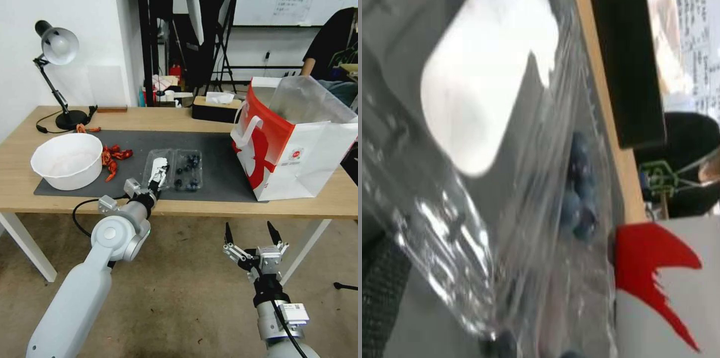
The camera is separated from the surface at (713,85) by 272 centimeters.
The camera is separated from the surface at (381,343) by 9 centimeters.
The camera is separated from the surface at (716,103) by 280 centimeters.
